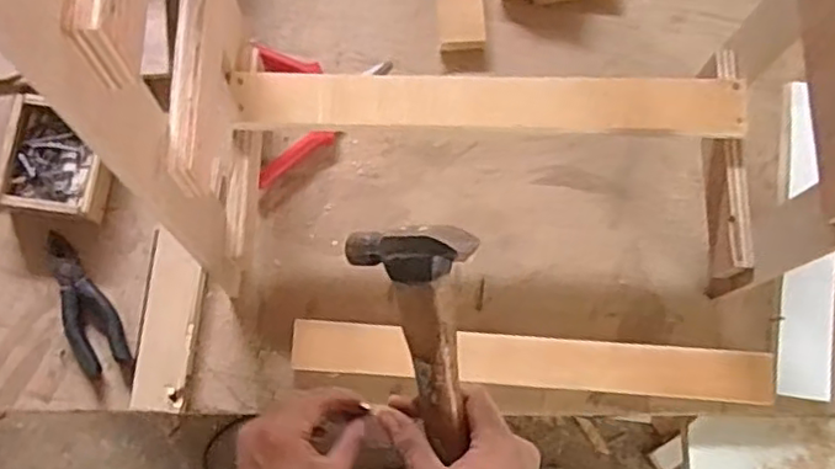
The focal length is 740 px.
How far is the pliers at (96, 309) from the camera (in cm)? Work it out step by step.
Opposite edges: (64, 236), (124, 381)
True size across the view ≈ 14.6 cm
Size in the image = √((124 − 64)² + (381 − 236)²) = 157 px
Distance from the camera = focal length × true size / size in the image = 740 × 14.6 / 157 = 68.8 cm
